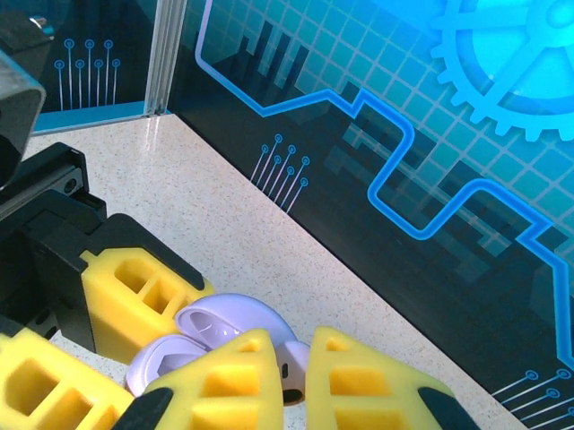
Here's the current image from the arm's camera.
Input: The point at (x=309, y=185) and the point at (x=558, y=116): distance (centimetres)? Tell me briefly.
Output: Around 39.5 centimetres, point to point.
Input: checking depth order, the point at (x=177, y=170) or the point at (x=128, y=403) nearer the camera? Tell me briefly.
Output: The nearer one is the point at (x=128, y=403).
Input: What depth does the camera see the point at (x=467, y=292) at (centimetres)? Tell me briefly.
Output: Depth: 57.3 centimetres.
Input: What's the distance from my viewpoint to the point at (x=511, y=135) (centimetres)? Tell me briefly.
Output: It's about 46.5 centimetres away.
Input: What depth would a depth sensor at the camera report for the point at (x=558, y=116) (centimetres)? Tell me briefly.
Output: Approximately 43.0 centimetres.
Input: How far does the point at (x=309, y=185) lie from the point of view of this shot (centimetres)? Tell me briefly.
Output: The point at (x=309, y=185) sits about 68.8 centimetres away.
